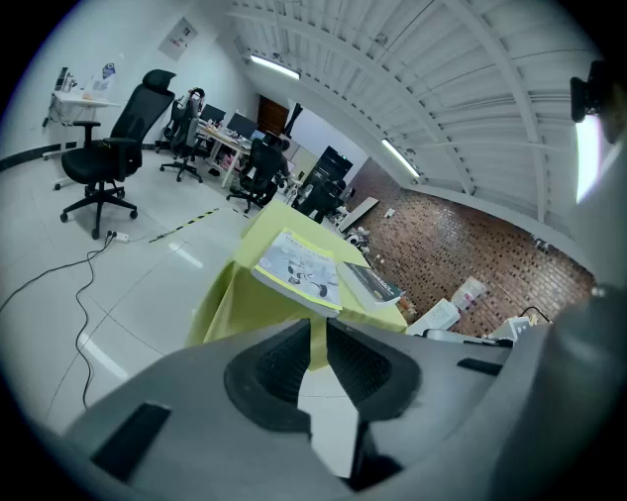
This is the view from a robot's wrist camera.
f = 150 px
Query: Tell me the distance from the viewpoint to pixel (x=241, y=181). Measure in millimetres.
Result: Maybe 1951mm.
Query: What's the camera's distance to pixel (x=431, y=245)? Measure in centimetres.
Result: It's roughly 258.7cm from the lens.
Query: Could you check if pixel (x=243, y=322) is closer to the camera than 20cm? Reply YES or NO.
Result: NO.
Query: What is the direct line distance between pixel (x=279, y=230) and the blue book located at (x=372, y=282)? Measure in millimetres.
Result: Estimated: 344mm.
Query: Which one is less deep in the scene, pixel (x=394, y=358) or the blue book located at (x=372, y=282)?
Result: Pretty sure it's pixel (x=394, y=358).
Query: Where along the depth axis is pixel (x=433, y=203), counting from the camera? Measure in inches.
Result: That's 115.8in.
